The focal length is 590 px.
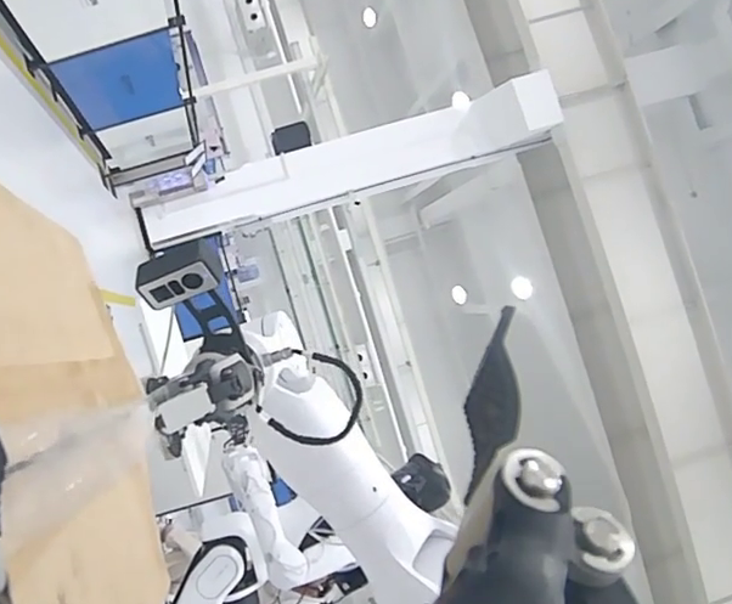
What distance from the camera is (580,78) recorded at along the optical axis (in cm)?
461.6

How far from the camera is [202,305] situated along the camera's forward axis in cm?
48.2

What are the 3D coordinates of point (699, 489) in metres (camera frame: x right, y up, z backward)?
(2.299, -1.316, -4.673)

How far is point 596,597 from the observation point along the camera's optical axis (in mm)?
87

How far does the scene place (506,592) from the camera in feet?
0.24

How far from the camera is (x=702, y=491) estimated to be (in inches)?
184.04

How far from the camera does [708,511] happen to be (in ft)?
15.35

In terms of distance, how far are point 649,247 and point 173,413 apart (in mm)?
4803

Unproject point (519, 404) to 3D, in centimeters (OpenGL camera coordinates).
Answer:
(2.3, -1.6, -9.9)

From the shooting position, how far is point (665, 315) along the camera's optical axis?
4.69 m

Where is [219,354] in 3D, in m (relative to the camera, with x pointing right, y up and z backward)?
(-0.119, -0.044, -0.475)

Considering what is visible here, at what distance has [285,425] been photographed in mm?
543

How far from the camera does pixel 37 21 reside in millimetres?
2909

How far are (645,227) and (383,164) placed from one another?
190.1 cm
